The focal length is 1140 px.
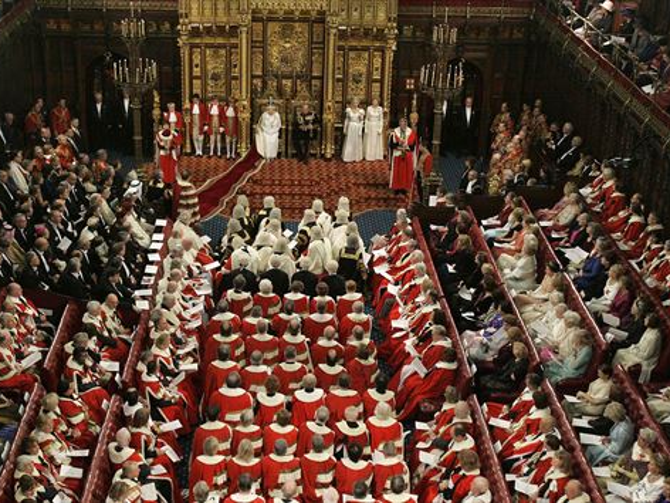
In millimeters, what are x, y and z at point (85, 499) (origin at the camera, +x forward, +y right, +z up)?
(12915, -2833, -2817)

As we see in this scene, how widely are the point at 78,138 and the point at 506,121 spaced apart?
9987 mm

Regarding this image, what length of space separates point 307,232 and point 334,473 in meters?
6.91

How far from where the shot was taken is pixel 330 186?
26.0 m

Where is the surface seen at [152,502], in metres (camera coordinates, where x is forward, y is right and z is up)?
(13.35, -2.14, -2.94)

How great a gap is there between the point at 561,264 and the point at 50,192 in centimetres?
1003

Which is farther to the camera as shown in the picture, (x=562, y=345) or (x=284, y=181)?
(x=284, y=181)

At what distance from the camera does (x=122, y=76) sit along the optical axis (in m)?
27.4

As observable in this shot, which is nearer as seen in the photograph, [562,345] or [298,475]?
[298,475]

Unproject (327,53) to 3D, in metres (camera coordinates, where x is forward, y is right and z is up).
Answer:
(27.47, -0.19, 4.78)

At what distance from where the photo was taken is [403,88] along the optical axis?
28870 millimetres

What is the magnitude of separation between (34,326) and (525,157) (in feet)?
42.0

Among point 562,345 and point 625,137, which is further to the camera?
point 625,137

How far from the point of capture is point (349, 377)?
15.8 meters

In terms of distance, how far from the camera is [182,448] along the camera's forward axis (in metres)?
16.3

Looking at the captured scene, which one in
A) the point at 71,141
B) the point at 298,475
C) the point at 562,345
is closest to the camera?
the point at 298,475

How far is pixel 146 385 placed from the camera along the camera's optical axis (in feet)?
51.7

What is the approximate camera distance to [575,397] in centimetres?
1600

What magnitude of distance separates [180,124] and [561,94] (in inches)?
357

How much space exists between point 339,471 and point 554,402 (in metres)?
2.93

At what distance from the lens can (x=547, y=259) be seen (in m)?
19.8

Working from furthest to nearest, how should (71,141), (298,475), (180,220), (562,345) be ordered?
(71,141) > (180,220) > (562,345) > (298,475)

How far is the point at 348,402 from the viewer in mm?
15606
